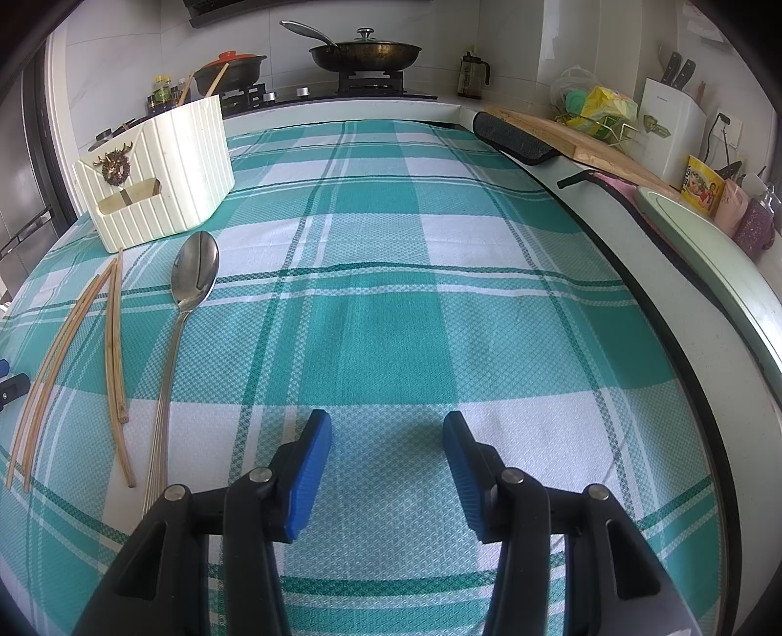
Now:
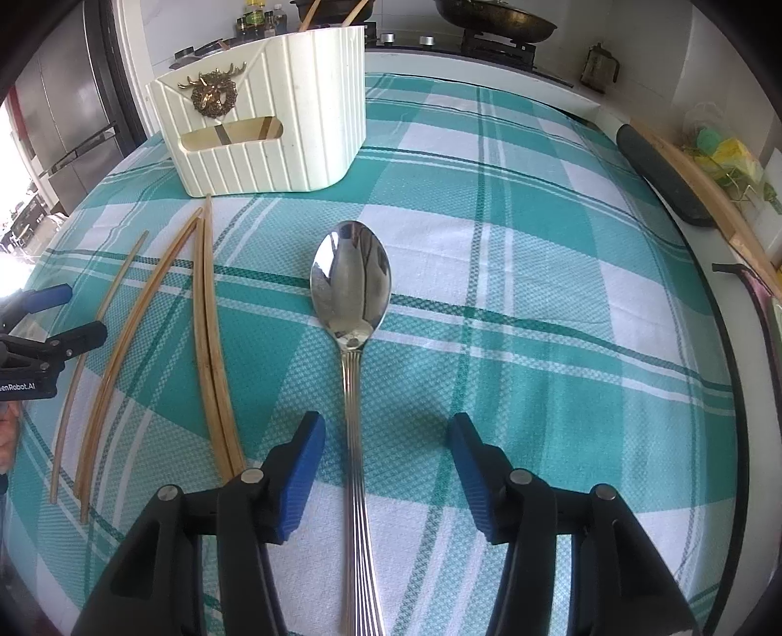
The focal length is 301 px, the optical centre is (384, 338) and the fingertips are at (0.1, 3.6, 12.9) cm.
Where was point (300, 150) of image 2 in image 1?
[174, 199]
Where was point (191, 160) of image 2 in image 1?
[106, 222]
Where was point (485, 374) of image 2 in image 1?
[290, 307]
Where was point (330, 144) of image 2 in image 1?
[195, 191]
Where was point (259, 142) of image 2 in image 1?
[148, 199]
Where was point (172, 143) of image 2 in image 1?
[92, 210]
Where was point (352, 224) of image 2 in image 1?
[196, 235]
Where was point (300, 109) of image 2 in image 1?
[170, 169]
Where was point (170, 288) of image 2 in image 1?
[93, 312]
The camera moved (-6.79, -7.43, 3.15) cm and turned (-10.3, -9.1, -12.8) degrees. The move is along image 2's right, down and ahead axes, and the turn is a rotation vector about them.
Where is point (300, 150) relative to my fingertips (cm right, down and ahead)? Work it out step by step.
Same point in image 1: (174, 199)
Lens distortion: too large to triangulate
Depth by eye ~ 17.2 cm
Right of the camera ~ -5.8 cm
Down from the camera ~ -12.9 cm
Offset = (right, down, depth) - fingertips = (-5.8, -12.9, 17.2) - (0.1, 3.6, 12.9) = (-5.9, -16.5, 4.3) cm
Between the fingers? no
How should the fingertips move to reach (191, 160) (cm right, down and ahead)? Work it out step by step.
Same point in image 1: (106, 222)
Lens distortion: too large to triangulate
Depth by eye ~ 17.5 cm
Right of the camera ~ -15.7 cm
Down from the camera ~ -14.5 cm
Offset = (right, down, depth) - fingertips = (-15.7, -14.5, 17.5) - (0.1, 3.6, 12.9) = (-15.8, -18.1, 4.6) cm
Between the fingers? no
